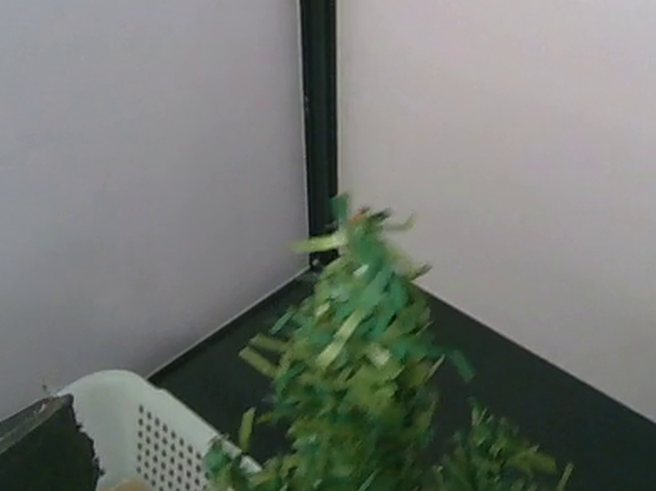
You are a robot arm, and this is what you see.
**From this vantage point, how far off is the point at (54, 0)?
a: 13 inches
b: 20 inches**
b: 20 inches

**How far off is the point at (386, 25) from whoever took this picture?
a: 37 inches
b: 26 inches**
b: 26 inches

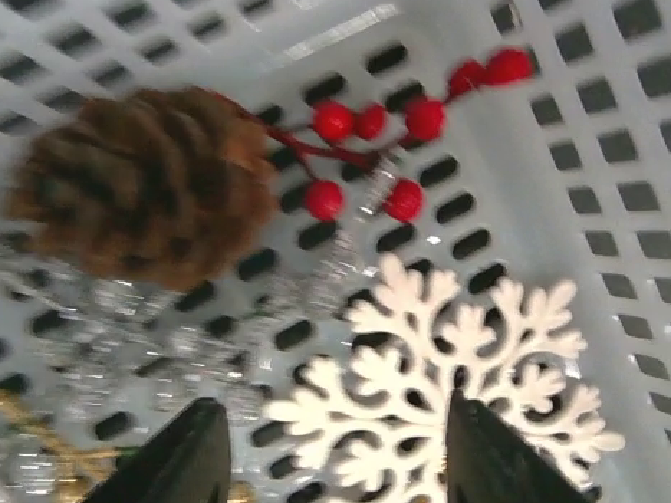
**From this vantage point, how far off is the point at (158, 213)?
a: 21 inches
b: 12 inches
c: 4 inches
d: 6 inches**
c: 4 inches

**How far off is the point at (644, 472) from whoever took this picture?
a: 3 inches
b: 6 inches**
b: 6 inches

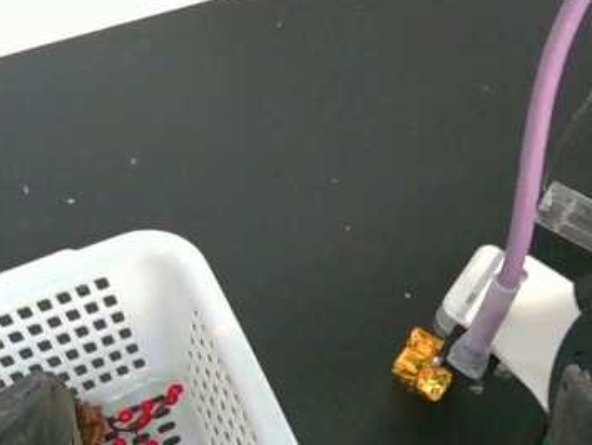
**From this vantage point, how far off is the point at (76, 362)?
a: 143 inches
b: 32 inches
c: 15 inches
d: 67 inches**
c: 15 inches

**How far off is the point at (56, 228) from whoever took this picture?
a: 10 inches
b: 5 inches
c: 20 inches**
c: 20 inches

